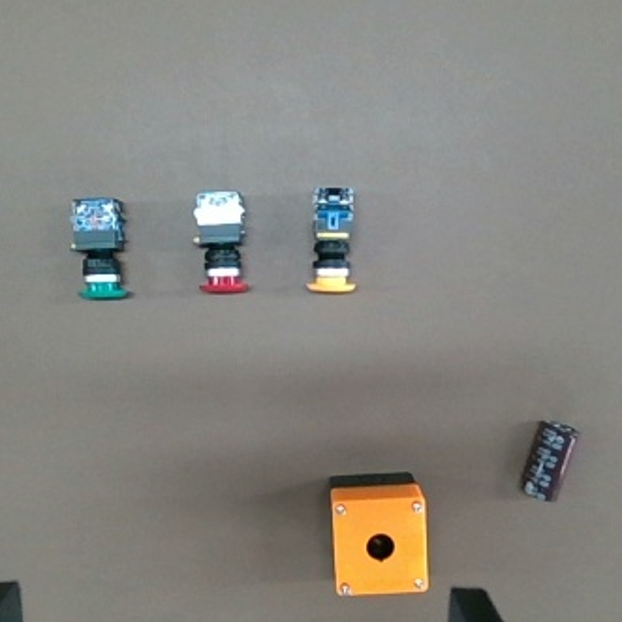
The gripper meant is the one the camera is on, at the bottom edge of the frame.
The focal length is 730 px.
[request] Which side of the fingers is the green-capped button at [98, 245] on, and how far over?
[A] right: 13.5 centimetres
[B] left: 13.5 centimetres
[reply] B
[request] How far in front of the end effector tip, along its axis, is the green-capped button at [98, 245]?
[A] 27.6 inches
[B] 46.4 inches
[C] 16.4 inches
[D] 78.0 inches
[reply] C
